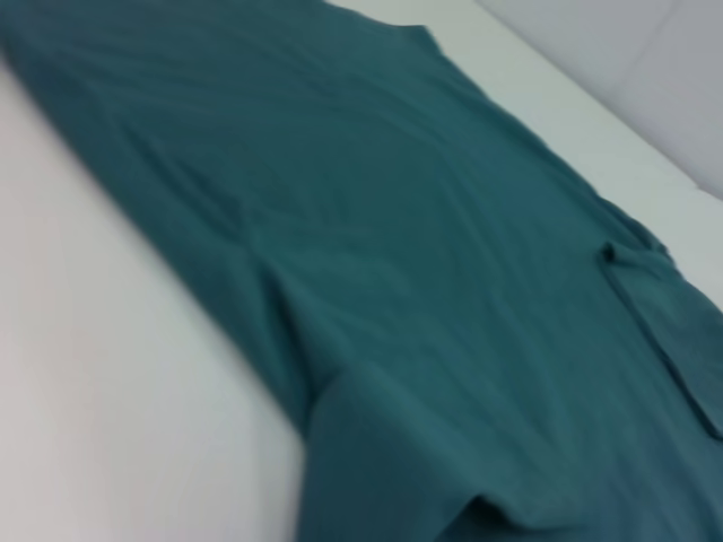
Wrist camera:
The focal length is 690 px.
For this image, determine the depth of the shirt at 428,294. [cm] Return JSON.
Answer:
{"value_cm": 39.0}
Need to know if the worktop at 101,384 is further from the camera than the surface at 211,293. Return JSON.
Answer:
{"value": false}
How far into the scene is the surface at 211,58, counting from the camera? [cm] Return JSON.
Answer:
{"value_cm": 50.9}
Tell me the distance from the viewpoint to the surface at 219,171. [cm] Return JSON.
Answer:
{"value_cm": 38.8}
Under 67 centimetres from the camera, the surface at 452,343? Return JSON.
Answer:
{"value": true}
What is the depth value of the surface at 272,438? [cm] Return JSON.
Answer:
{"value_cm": 26.4}
